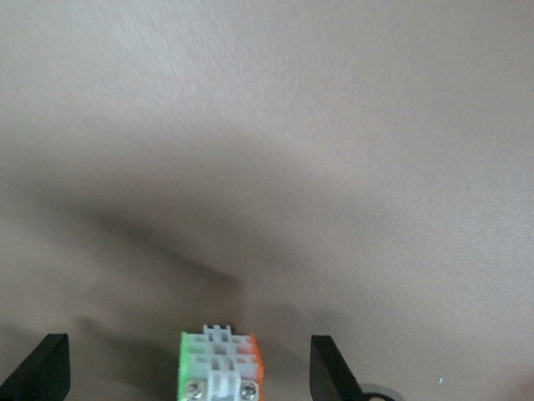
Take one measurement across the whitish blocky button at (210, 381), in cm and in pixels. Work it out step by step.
Physical span ≈ 3.3 cm
Edge pixels: (178, 381), (262, 381)
Apparent span = 262 − 178 = 84 px
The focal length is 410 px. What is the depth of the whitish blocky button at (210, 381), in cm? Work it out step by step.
Depth = focal length × physical span ÷ apparent span = 410 × 3.3 ÷ 84 = 16.1 cm
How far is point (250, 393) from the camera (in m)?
0.15
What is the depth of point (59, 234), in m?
0.16
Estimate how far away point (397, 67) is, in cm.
16.0
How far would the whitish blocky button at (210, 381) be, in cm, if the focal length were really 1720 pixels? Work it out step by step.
Depth = focal length × physical span ÷ apparent span = 1720 × 3.3 ÷ 84 = 67.6 cm
